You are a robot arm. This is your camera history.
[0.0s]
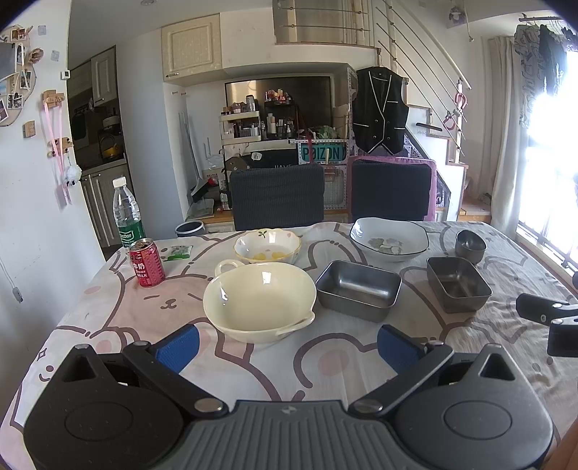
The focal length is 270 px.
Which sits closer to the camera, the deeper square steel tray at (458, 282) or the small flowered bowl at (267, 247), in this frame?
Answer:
The deeper square steel tray
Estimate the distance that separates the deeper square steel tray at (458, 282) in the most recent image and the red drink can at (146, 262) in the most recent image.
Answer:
Roughly 65.7 cm
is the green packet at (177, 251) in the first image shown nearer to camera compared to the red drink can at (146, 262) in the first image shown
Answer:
No
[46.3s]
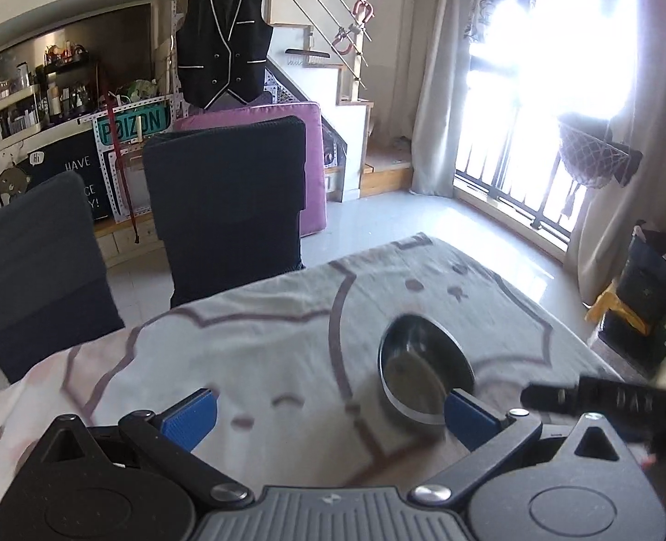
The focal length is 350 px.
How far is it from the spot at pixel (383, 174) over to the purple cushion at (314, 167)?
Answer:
Roughly 82.5 cm
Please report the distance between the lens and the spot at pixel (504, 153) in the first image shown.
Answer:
Roughly 195.6 cm
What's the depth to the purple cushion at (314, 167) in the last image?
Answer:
Roughly 181.2 cm
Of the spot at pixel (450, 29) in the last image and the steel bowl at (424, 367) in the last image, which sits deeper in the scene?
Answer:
The spot at pixel (450, 29) in the last image
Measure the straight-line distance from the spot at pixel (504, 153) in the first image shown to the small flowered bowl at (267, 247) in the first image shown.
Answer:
Roughly 288.3 cm
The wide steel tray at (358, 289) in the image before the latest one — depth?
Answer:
Roughly 49.7 cm
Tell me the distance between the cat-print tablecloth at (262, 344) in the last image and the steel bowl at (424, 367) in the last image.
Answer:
Roughly 16.3 cm
